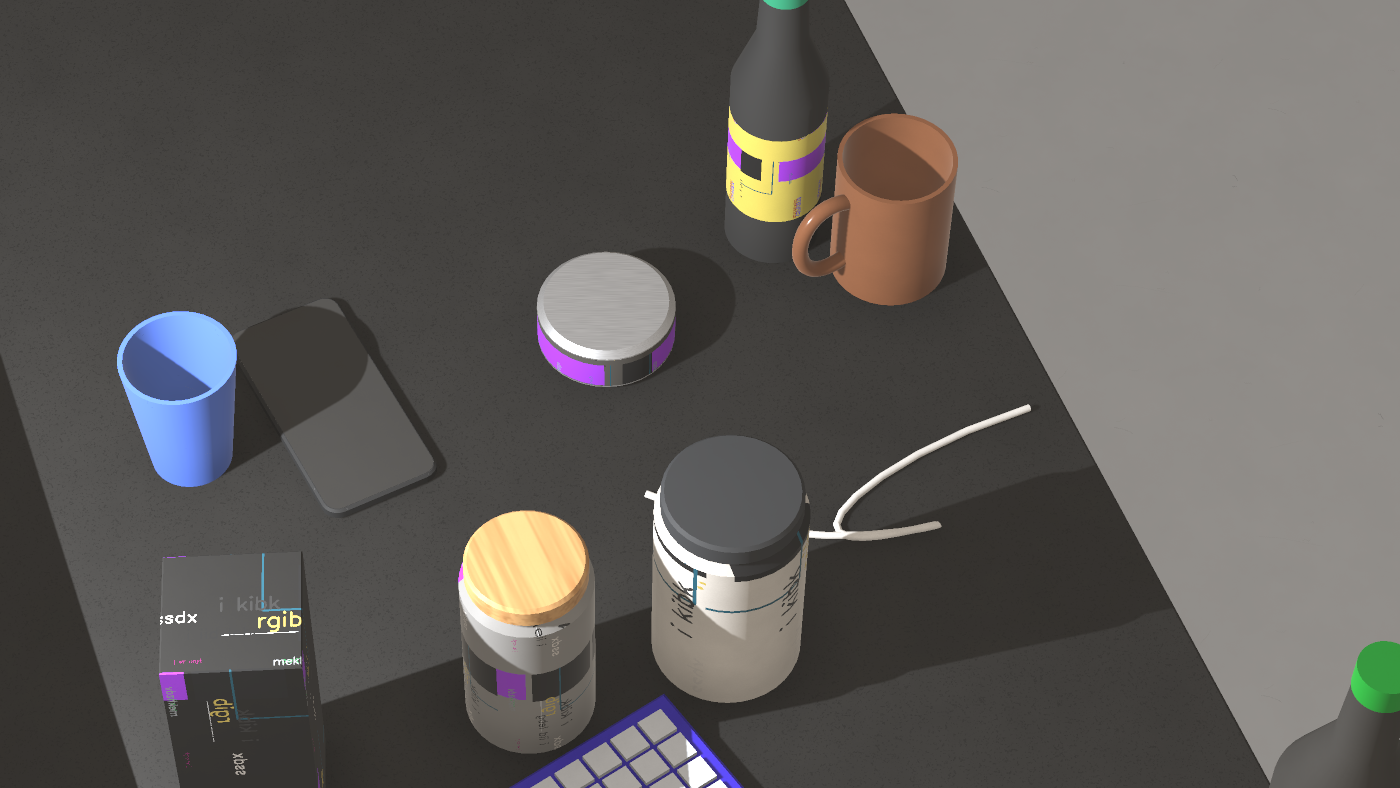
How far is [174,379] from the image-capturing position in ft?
6.798

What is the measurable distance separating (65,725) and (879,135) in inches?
24.08

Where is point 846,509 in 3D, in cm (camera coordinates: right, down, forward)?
(8.7, 6.9, 207.2)

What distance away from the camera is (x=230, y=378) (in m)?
2.011

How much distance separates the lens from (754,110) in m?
2.085

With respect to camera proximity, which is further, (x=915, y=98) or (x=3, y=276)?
(x=915, y=98)

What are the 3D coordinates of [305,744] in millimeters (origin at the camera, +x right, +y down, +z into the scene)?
(-208, 185, 1837)

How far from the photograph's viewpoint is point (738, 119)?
2104 mm

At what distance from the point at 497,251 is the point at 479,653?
1.228 feet

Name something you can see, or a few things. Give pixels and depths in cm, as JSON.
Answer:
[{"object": "cup", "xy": [182, 394], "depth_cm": 208.3}]

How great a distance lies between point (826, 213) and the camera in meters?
2.110

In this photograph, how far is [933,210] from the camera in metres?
2.111

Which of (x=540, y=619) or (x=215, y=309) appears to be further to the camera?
(x=215, y=309)

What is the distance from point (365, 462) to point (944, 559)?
350 millimetres

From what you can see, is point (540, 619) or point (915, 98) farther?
point (915, 98)

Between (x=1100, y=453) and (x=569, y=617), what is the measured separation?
1.255 m

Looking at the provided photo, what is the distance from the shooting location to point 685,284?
7.150 feet

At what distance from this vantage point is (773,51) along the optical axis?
2.059 m
